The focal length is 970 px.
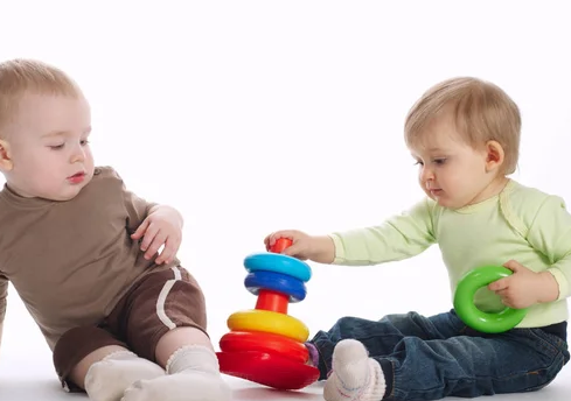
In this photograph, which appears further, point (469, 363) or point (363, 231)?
point (363, 231)

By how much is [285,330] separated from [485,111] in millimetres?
718

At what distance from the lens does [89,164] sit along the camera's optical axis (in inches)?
88.7

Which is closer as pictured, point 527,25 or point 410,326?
point 410,326

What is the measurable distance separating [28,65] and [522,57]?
8.00 feet

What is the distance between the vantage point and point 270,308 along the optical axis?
215 centimetres

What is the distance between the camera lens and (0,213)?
2263mm

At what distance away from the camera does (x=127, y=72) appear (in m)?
4.02

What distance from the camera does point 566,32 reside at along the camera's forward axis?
162 inches

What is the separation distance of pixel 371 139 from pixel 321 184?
30 cm

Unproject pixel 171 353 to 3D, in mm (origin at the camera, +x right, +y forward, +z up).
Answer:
(-241, 2047, -324)

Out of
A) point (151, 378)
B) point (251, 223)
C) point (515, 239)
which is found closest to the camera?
point (151, 378)

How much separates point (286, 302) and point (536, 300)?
56 centimetres

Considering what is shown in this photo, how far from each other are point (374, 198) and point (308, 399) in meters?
2.00

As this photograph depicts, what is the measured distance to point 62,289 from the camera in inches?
89.3

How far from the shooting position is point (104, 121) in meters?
3.97

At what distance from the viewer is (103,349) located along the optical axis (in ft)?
7.01

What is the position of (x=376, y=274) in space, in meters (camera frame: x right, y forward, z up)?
(0.37, 3.95, -0.30)

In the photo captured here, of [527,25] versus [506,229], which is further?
[527,25]

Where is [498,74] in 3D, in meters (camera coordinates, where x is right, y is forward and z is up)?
(0.88, 4.07, 0.53)

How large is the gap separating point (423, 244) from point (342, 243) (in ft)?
0.72

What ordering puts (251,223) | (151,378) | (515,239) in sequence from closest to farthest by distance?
1. (151,378)
2. (515,239)
3. (251,223)

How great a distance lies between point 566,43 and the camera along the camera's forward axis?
162 inches
